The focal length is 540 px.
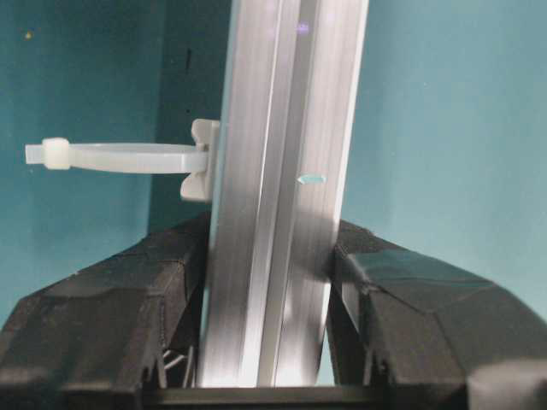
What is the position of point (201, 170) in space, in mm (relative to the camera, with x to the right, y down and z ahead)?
(-15, -7, 128)

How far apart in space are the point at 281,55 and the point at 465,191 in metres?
0.09

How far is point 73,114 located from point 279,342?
0.09 m

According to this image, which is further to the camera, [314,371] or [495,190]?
[495,190]

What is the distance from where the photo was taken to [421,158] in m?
0.17

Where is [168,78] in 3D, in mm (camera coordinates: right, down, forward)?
(-27, -35, 153)

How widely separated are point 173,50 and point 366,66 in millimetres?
56

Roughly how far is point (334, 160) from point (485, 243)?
0.270ft

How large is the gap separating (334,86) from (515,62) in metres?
0.08

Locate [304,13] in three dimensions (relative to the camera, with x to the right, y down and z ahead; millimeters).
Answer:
(8, -39, 112)

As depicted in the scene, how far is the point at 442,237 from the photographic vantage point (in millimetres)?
172

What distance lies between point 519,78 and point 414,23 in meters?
0.04

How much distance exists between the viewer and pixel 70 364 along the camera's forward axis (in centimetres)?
6.3

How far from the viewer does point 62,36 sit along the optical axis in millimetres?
150

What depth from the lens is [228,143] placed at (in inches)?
4.47

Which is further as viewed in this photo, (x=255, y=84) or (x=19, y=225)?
(x=19, y=225)

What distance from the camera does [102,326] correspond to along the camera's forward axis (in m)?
0.07

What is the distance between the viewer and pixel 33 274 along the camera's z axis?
0.537ft

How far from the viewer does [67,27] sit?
0.15 metres

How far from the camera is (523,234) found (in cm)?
17.2

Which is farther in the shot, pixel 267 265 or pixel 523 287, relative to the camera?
pixel 523 287
